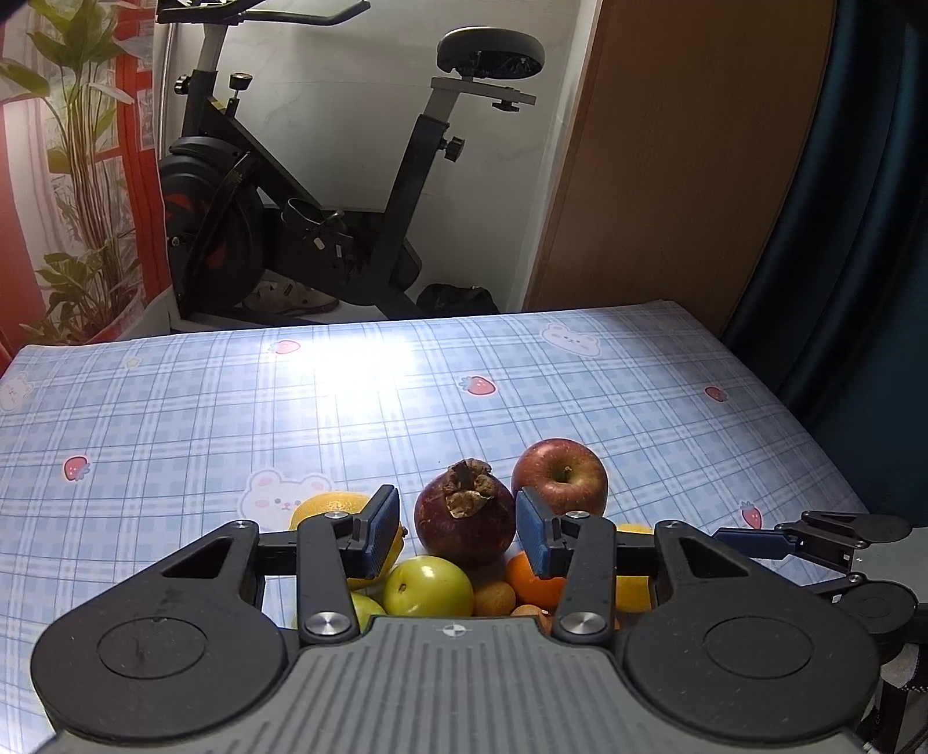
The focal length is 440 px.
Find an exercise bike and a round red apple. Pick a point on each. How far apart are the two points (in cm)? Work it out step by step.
Exercise bike: at (224, 236), depth ≈ 91.7 cm
Round red apple: at (568, 475), depth ≈ 24.3 cm
Difference across the image ≈ 77.1 cm
Depth difference = 91.7 − 24.3 = 67.4 cm
Distance = √(difference across the image² + depth difference²) = √(77.1² + 67.4²) = 102.4 cm
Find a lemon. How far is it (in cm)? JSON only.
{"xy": [340, 501], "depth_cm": 21.2}
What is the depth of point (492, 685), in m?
0.047
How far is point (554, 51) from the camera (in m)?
0.794
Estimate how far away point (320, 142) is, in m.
1.019
